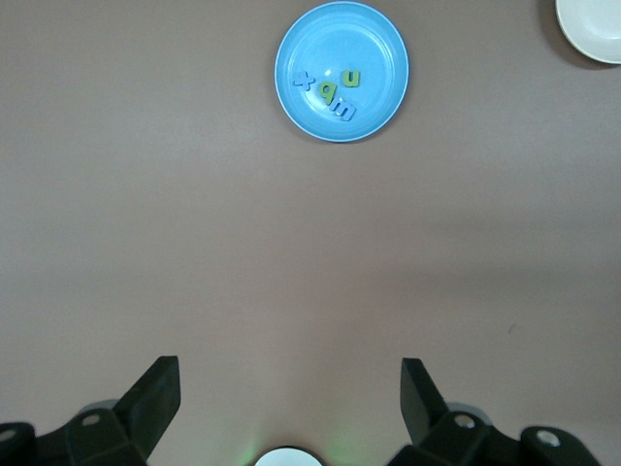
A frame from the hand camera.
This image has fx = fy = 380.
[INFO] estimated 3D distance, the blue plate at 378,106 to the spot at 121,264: 515 millimeters
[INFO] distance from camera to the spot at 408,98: 582 millimeters
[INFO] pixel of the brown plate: brown plate not visible
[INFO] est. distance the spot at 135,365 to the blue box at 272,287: no blue box in view
